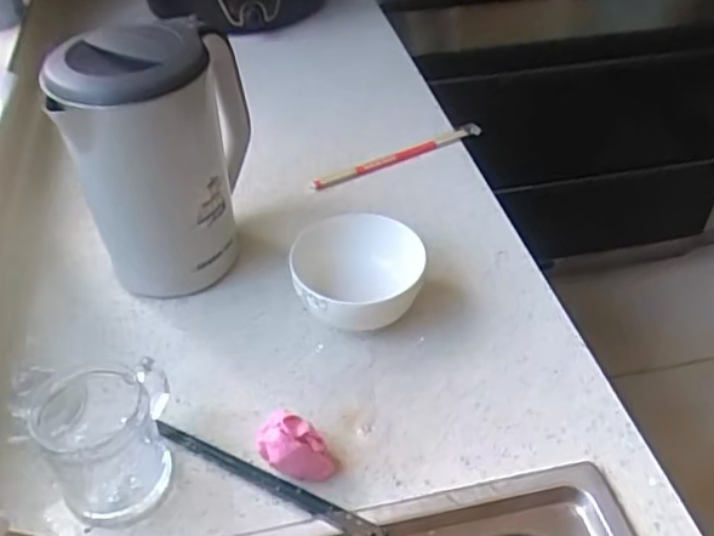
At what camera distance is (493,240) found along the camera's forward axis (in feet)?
2.560

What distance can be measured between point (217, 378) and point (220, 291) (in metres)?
0.122

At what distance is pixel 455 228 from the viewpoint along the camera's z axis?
793mm

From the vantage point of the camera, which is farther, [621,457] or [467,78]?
[467,78]

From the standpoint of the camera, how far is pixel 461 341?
0.672 meters

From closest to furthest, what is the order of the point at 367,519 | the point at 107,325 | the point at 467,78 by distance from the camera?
1. the point at 367,519
2. the point at 107,325
3. the point at 467,78

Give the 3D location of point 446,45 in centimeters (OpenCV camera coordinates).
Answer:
(19.0, -47.0, 148.3)

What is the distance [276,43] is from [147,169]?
2.123 feet

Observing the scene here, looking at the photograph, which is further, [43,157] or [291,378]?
[43,157]

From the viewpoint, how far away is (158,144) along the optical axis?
594 millimetres

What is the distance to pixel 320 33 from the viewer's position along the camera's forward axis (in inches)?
46.29

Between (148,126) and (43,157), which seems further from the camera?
(43,157)

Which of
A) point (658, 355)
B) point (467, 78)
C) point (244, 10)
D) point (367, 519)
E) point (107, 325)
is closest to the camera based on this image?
point (367, 519)

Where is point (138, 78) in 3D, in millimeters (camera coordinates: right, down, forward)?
(-185, -160, 593)

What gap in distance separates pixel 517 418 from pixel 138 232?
0.380 m

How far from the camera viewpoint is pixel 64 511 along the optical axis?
524 millimetres

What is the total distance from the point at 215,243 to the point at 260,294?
7.0 centimetres

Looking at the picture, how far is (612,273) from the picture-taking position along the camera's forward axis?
200.0cm

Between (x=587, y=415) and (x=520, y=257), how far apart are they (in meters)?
0.211

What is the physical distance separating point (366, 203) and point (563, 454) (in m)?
0.410

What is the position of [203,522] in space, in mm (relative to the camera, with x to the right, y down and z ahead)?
(-116, 192, 530)

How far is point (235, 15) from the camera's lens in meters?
1.179

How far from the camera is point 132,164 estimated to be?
592mm
